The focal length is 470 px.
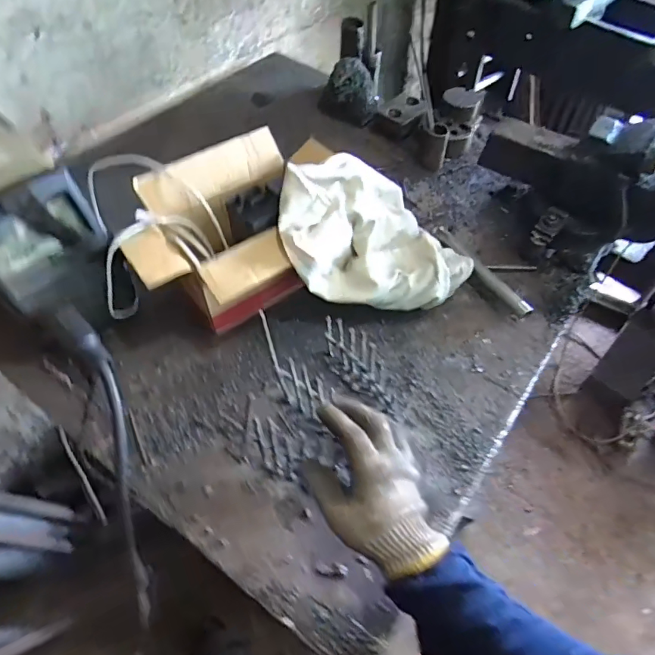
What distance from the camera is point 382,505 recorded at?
1.414 ft

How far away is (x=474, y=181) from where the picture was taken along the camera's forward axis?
90.0 centimetres

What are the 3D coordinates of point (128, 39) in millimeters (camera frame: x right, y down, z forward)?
(-382, -557, 940)

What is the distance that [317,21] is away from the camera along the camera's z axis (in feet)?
4.28

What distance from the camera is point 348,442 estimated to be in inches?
17.77

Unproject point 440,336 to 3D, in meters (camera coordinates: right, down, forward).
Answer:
(0.171, 0.014, 0.695)

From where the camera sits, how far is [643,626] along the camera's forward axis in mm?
1271

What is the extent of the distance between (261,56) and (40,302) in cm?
93.2

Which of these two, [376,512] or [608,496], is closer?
[376,512]

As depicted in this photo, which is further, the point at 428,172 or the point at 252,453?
the point at 428,172

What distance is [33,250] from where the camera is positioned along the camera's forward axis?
0.57 m

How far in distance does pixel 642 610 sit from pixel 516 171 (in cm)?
130.8

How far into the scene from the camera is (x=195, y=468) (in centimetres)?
57.8

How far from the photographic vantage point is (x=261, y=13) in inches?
45.24

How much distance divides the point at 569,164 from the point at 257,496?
0.66 metres

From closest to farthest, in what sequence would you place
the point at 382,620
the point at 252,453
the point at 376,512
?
the point at 376,512 → the point at 382,620 → the point at 252,453

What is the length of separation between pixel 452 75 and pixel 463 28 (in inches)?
5.02

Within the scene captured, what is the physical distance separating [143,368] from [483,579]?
492 mm

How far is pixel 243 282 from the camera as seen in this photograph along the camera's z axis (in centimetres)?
58.5

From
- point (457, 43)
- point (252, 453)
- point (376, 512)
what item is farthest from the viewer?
point (457, 43)

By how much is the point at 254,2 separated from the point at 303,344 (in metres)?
0.91

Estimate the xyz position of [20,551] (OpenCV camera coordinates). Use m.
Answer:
(-0.706, 0.518, 1.142)

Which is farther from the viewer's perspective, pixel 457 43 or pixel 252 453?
pixel 457 43
